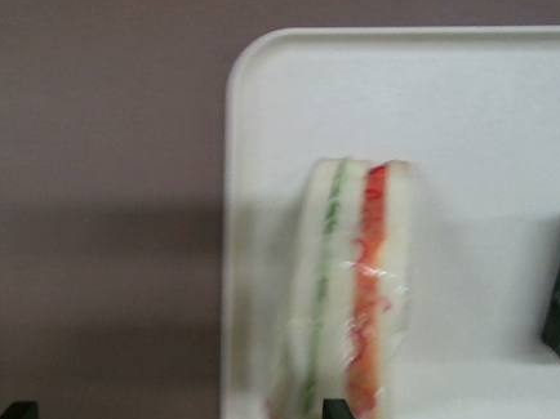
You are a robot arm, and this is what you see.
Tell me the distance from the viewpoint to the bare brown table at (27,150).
11.9 inches.

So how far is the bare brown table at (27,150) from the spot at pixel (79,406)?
approx 6.6 inches

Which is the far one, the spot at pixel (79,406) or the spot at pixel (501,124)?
The more distant is the spot at pixel (79,406).

